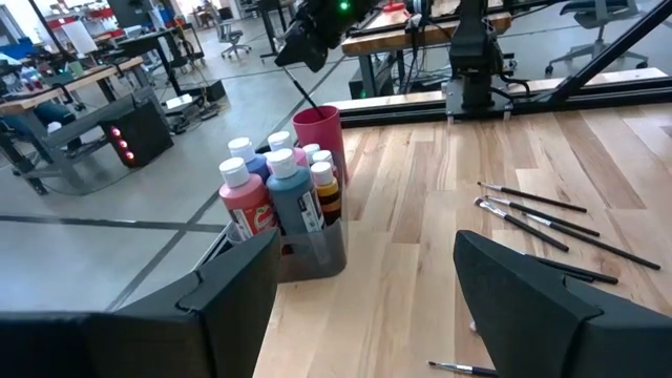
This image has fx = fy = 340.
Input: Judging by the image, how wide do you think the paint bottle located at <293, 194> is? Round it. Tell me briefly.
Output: Maybe 2 inches.
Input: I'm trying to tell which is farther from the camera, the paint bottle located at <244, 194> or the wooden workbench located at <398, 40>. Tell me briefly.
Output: The wooden workbench, it's more distant.
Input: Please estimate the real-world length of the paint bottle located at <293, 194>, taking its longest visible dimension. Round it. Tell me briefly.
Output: close to 4 inches
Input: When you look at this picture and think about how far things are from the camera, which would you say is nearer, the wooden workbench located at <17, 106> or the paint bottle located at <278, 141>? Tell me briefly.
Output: The paint bottle is closer to the camera.
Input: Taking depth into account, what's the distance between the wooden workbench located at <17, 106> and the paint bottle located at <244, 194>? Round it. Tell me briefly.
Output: It comes to 125 inches.
